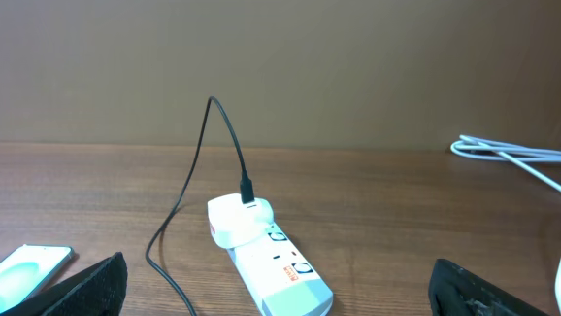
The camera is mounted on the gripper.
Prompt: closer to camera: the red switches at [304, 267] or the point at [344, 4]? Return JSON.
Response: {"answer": "red switches at [304, 267]"}

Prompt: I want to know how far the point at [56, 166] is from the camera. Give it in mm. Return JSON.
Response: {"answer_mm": 564}

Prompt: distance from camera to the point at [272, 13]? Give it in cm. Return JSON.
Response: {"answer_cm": 53.7}

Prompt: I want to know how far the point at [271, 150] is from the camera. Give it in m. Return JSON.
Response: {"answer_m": 0.630}

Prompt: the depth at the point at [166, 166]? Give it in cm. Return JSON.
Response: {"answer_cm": 56.4}

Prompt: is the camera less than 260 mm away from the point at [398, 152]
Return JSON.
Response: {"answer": false}

